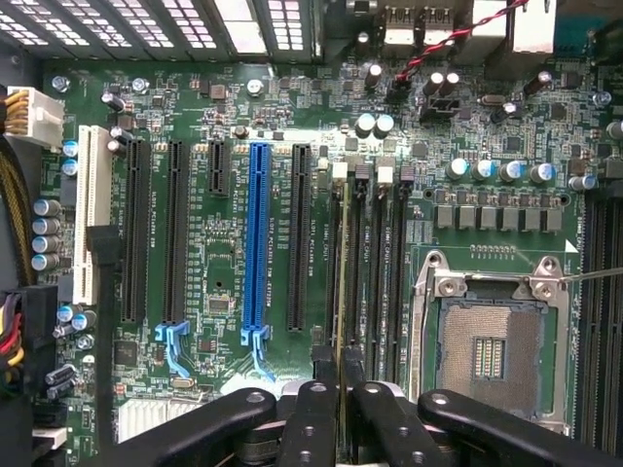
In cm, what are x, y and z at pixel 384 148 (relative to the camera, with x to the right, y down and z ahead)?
(3.7, -4.4, 18.9)

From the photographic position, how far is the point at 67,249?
196 millimetres

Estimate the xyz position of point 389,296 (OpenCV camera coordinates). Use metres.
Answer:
(0.039, 0.028, 0.187)

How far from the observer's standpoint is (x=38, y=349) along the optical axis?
0.599 feet

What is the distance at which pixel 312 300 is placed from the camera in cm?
19.1

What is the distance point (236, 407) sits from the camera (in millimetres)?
93

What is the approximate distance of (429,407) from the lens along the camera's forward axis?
3.78 inches

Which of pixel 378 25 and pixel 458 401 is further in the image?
pixel 378 25

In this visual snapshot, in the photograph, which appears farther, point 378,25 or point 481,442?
point 378,25

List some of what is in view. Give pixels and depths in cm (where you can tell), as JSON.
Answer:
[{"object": "motherboard", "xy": [234, 321], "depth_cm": 19.3}, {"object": "ram", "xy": [342, 282]}]

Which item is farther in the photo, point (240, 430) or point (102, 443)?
point (102, 443)

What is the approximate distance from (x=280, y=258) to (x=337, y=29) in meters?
0.113

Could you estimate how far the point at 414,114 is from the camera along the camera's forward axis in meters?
0.189

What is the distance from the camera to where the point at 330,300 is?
0.189 meters

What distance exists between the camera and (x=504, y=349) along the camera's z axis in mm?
186

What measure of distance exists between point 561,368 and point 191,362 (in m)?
0.184

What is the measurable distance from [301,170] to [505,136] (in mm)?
102

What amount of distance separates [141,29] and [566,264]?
225 millimetres
